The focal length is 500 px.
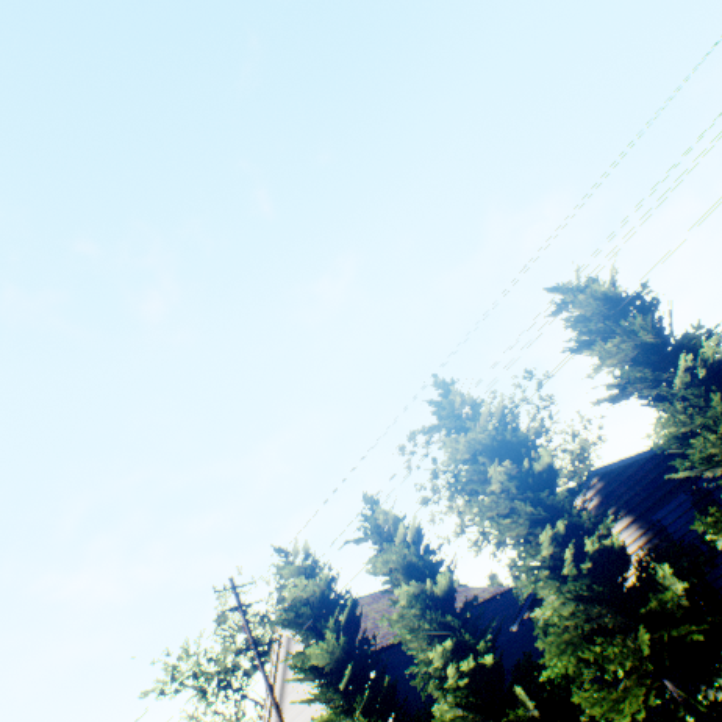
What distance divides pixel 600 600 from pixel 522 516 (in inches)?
110

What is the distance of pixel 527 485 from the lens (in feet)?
50.2

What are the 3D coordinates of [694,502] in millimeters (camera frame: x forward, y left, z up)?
(15889, -10730, -4527)

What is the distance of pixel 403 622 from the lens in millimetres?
17426

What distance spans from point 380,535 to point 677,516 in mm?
10147

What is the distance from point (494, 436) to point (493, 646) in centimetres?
710

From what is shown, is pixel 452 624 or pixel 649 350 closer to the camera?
pixel 649 350

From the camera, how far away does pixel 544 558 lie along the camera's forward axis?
14359 millimetres

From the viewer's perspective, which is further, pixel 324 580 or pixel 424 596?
pixel 324 580

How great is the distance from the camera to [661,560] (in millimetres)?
14213

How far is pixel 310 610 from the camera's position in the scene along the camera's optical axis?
69.0 ft

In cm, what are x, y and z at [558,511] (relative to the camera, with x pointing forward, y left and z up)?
(1485, -591, -447)

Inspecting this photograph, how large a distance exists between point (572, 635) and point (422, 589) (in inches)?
227

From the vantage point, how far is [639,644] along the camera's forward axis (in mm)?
12327

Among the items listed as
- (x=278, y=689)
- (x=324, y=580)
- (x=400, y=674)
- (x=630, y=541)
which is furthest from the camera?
(x=278, y=689)

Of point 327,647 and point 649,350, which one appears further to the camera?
point 327,647

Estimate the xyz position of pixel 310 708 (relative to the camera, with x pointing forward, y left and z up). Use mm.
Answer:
(27751, 2654, -18752)

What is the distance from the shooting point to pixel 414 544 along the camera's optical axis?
19312 mm

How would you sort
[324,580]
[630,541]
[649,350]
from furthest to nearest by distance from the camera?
1. [324,580]
2. [630,541]
3. [649,350]

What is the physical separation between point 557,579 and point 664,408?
18.3 ft

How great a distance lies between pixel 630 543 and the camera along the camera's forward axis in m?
17.0

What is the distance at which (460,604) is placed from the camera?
32580mm

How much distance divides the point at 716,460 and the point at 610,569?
424 cm
